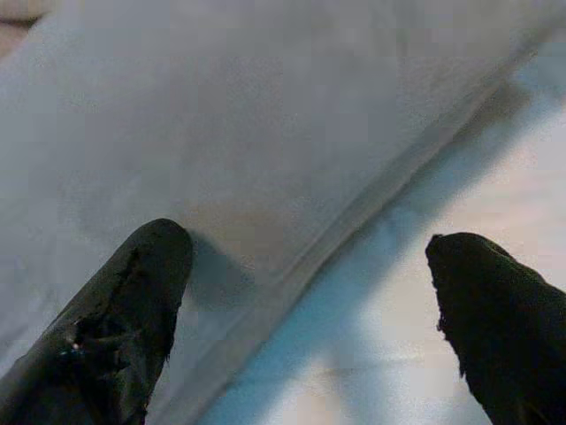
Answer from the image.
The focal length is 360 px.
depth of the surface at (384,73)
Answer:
approx. 4.6 in
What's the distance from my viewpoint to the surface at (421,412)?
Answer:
approx. 5.8 in
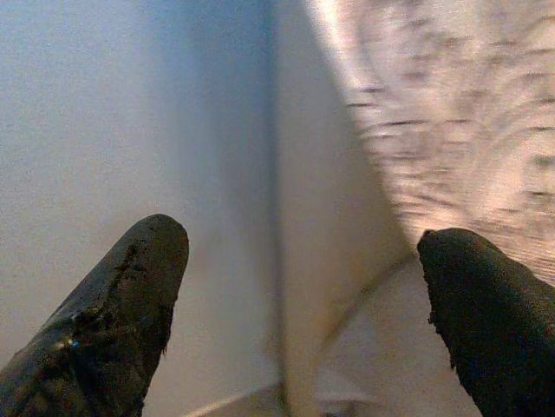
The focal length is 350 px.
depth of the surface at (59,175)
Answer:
approx. 14.8 in
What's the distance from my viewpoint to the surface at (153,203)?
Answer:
approx. 17.6 in
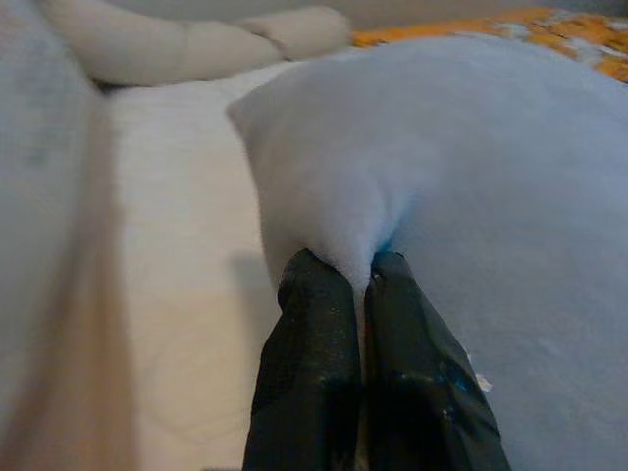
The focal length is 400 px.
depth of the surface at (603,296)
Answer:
approx. 3.8 in
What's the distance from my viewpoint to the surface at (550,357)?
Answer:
approx. 3.5 in
